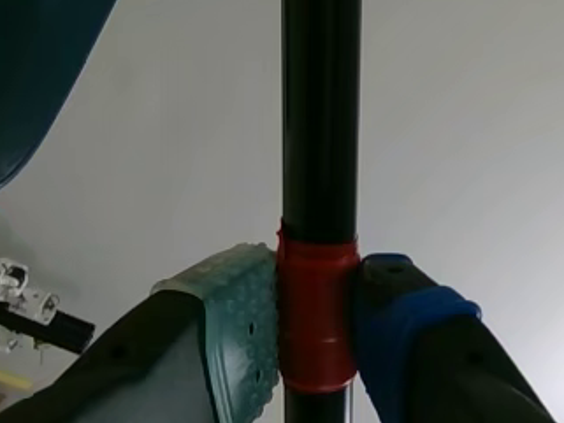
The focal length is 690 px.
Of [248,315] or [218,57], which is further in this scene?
[218,57]

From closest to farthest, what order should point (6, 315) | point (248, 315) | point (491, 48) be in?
point (248, 315)
point (491, 48)
point (6, 315)

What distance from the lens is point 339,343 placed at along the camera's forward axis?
0.12 metres

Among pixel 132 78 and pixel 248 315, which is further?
pixel 132 78

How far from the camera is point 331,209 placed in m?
0.11

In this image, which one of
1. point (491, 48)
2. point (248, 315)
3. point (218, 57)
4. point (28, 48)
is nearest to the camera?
point (248, 315)

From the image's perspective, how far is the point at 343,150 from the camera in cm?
11.2

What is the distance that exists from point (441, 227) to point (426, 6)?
460 millimetres

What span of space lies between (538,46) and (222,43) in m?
0.56

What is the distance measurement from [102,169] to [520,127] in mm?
885

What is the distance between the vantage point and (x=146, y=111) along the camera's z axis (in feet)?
4.68

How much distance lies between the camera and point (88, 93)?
1446 mm

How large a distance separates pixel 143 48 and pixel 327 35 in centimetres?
129.0

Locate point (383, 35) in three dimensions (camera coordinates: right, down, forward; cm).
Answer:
(17.5, -30.0, 118.2)

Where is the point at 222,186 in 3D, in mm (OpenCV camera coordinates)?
(-122, -50, 1487)

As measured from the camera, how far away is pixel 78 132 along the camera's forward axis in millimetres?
1514

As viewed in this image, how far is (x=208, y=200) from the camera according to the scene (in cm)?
152.3

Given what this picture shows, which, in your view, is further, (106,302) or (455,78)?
(106,302)

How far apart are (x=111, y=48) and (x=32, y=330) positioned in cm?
76.2

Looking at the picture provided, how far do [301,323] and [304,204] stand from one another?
0.067ft

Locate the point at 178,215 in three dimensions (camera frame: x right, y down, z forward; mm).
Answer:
(-225, 9, 1577)

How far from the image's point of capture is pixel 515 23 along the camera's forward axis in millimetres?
1095

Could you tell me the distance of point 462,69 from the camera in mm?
1171
